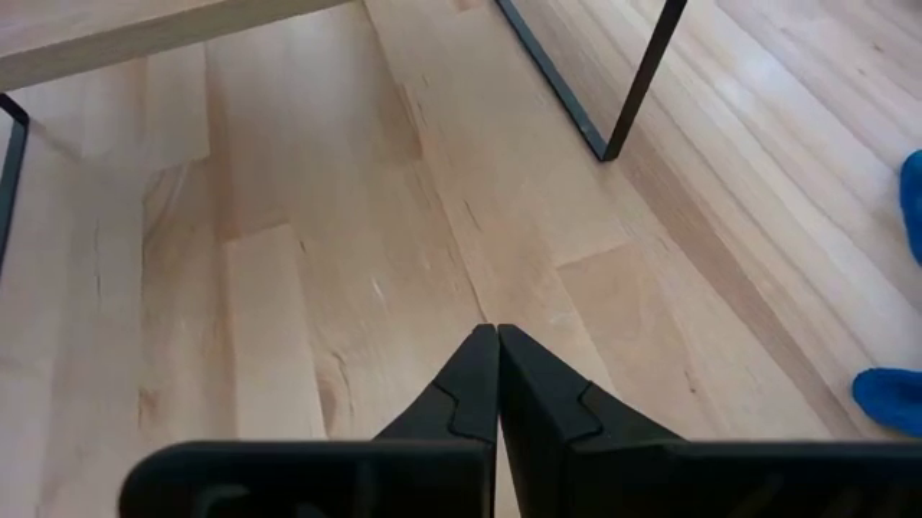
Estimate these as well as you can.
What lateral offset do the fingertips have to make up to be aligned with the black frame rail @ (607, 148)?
8.1 cm to the right
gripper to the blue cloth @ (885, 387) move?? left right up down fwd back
17.9 cm to the right / 6.8 cm down / 7.8 cm forward
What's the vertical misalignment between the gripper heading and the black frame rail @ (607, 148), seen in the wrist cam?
2.0 cm up
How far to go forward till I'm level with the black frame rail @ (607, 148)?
19.9 cm
